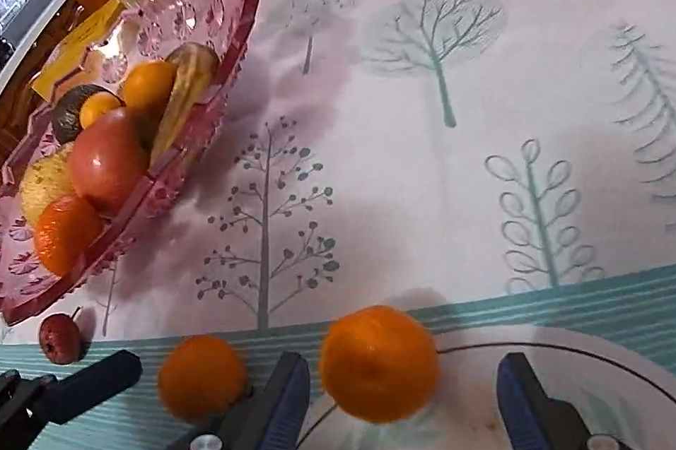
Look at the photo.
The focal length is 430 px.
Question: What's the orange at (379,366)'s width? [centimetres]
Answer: 3.9 centimetres.

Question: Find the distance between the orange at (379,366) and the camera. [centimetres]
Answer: 13.2 centimetres.

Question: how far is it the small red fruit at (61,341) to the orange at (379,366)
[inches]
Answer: 8.6 inches.

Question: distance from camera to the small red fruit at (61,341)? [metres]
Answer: 0.203 metres.

